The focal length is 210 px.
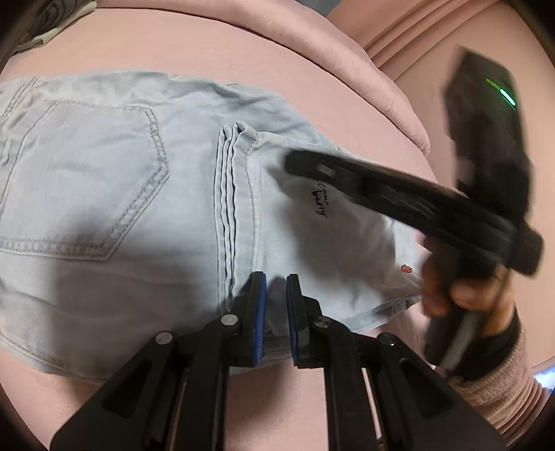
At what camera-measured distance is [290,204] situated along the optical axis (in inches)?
6.02

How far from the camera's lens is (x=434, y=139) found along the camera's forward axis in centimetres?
91.5

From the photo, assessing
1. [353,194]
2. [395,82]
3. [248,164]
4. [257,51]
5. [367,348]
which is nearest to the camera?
[367,348]

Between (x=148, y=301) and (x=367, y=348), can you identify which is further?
(x=148, y=301)

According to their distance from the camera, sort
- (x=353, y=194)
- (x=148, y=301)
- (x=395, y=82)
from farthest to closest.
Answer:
1. (x=395, y=82)
2. (x=353, y=194)
3. (x=148, y=301)

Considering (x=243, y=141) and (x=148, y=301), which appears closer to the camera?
(x=148, y=301)

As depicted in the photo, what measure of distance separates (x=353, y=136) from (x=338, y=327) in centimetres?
27.8

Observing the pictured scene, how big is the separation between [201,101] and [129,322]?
160 millimetres

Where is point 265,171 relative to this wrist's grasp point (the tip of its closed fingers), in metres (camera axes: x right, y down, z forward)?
(-0.007, -0.076, 0.023)

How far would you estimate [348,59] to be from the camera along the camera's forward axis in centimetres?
36.2

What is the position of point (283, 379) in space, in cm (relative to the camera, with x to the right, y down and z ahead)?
(0.5, 9.7, 11.2)

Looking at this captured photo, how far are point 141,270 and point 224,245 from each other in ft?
0.161

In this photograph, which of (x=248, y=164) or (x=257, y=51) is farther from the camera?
(x=257, y=51)

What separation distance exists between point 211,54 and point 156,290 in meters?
0.248

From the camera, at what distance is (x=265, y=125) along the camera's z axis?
6.70 inches

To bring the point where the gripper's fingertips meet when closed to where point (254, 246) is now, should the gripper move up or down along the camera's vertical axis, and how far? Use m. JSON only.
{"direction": "up", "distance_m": 0.024}

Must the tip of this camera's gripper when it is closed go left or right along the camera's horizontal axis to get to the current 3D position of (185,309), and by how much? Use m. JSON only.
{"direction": "left", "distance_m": 0.046}

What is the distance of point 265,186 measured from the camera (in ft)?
0.487

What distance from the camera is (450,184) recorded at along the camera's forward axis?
0.860m

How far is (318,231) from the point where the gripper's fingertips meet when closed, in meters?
0.051

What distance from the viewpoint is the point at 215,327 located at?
0.074 metres

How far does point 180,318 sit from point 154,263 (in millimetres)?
31

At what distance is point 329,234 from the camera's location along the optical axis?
0.159 meters

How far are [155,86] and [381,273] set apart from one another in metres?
0.244

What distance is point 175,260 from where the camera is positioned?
10.3 centimetres

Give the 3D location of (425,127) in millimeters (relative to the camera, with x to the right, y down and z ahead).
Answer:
(902, -604, 959)

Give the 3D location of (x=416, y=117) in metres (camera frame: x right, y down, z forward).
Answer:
(0.499, -0.394, 0.568)
